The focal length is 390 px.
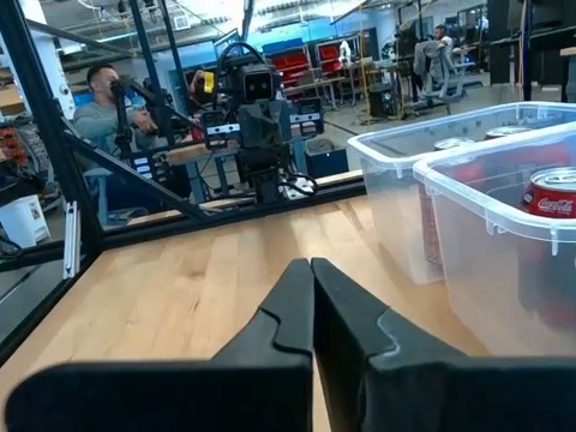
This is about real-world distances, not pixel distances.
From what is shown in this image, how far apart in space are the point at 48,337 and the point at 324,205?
1.698 feet

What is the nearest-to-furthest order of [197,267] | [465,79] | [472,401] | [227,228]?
[472,401]
[197,267]
[227,228]
[465,79]

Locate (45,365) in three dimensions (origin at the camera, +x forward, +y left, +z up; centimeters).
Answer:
(44.9, 28.9, -17.8)

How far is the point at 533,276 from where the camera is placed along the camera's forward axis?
0.249 m

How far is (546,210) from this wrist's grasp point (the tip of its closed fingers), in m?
0.300

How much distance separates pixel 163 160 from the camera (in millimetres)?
1940

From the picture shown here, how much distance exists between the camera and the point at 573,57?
2948 mm

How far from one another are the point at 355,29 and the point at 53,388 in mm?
5675

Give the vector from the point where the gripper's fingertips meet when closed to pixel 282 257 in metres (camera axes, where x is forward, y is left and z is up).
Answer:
(0.497, 0.015, -0.046)

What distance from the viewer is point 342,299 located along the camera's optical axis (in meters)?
0.082

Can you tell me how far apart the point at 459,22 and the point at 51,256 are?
201.55 inches

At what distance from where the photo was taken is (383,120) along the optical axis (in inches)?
188.05

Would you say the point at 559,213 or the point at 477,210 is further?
the point at 559,213

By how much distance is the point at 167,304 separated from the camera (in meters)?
0.534

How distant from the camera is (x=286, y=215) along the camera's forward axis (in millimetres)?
780

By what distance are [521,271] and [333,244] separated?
363mm

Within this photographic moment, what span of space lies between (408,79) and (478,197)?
4865 millimetres

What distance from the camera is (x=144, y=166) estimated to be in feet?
6.335

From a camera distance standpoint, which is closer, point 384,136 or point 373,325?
point 373,325

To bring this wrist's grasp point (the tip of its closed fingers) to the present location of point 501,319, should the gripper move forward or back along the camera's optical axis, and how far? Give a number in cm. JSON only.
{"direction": "forward", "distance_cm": 19.3}

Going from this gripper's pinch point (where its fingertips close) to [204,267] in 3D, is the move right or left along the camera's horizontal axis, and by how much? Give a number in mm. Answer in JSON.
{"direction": "left", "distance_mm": 141}

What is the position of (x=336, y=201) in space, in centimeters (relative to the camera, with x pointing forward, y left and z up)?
(80.0, -9.8, 3.0)

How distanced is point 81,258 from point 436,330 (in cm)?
64.9

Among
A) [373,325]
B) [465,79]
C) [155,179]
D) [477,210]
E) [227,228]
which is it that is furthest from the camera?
[465,79]

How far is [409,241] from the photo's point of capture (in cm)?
43.6

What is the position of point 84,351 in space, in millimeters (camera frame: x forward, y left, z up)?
(460, 246, -163)

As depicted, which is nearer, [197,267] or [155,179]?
[197,267]
